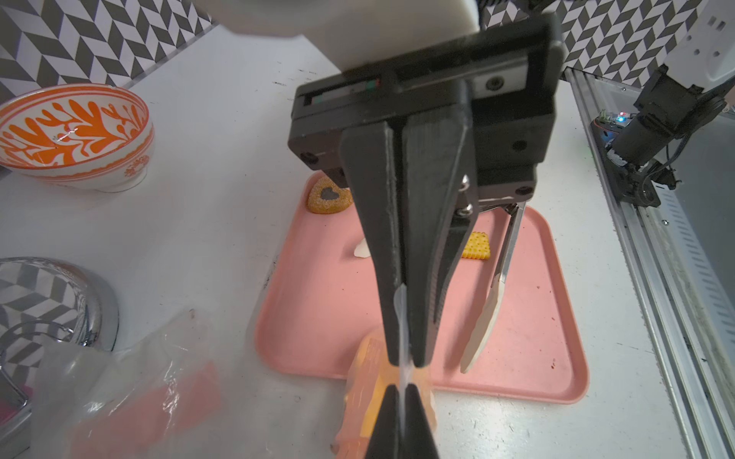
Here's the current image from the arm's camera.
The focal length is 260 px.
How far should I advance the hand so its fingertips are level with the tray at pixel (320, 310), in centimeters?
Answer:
12.7 centimeters
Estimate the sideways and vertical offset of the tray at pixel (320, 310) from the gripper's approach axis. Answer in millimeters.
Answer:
left by 62 millimeters, down by 75 millimeters
